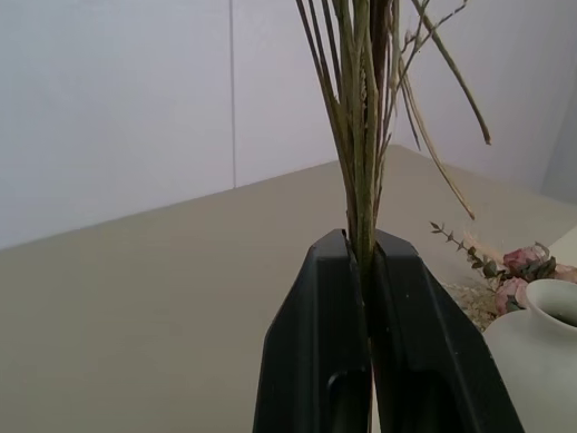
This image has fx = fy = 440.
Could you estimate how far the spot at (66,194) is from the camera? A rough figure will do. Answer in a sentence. From where the picture was taken, the spot at (66,194) is about 22 inches away.
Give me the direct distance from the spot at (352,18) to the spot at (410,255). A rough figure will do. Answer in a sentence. The Euclidean distance from the spot at (352,18) to the spot at (410,255) measures 2 inches.
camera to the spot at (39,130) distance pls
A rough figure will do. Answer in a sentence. The z-distance from the camera to the spot at (39,130) is 20 inches.
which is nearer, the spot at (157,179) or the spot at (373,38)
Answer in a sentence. In this photo, of the spot at (157,179) and the spot at (373,38), the one closer to the camera is the spot at (373,38).
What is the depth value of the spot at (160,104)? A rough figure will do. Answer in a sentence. In camera coordinates, the spot at (160,104) has a depth of 23 inches.
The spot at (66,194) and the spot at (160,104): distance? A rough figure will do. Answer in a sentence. A straight line from the spot at (66,194) to the spot at (160,104) would be 7 inches long.
